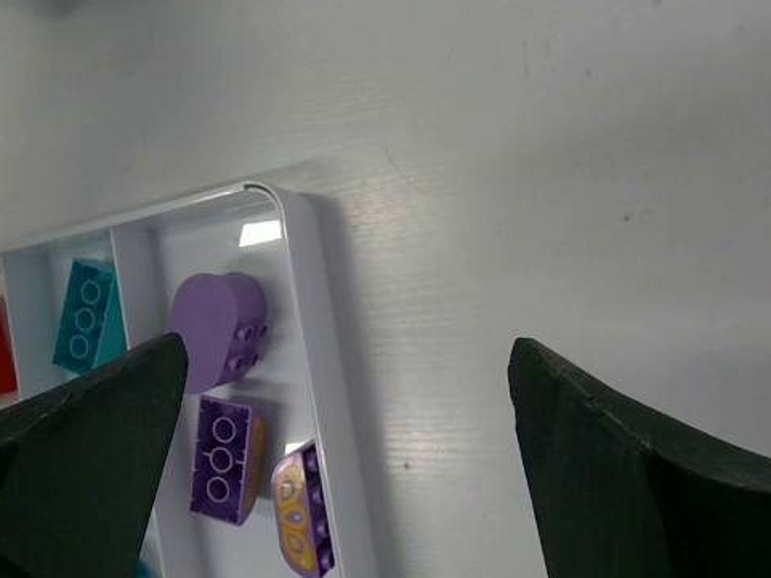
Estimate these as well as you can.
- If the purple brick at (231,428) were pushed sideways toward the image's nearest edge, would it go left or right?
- left
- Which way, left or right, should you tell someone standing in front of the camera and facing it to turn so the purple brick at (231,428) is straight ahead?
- right
